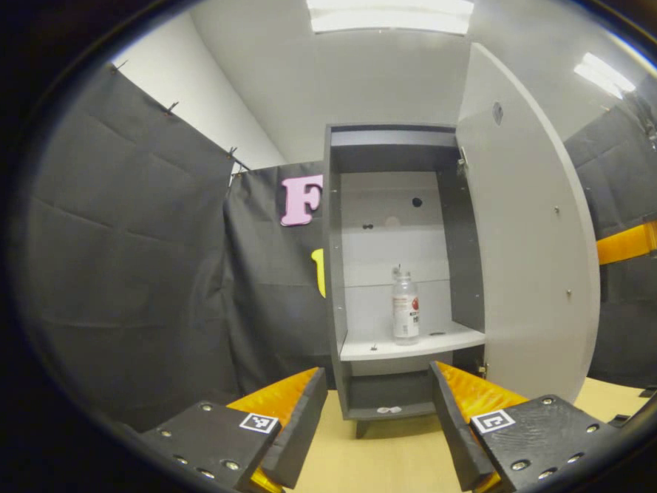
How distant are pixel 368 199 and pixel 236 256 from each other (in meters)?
0.780

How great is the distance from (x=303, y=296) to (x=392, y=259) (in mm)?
525

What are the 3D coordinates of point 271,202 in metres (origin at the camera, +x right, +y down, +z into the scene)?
(-0.342, -0.287, 1.349)

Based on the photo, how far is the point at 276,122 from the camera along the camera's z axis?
2.435m

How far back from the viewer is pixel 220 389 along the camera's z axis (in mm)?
831

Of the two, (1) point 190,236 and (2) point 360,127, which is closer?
(2) point 360,127

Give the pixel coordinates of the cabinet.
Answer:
[403,270]

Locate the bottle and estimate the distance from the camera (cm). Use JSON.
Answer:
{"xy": [406, 307], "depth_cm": 52.2}

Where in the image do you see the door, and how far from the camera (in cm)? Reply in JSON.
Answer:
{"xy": [528, 255], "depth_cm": 29.3}

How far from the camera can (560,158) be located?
0.185 metres

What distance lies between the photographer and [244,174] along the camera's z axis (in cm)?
144.4

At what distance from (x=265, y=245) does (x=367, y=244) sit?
64.1 centimetres

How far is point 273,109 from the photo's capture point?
2.195 m

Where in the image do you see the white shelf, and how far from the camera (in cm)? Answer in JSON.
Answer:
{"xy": [424, 345], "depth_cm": 48.9}

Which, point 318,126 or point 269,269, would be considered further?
point 318,126

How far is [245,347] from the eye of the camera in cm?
104.4

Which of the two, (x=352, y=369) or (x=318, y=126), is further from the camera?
(x=318, y=126)

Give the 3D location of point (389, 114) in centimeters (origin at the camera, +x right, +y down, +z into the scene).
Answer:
(62.8, -171.3, 224.2)

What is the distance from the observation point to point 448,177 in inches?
26.11

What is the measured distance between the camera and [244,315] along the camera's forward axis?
1.090m

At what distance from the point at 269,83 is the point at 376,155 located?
201.2 cm
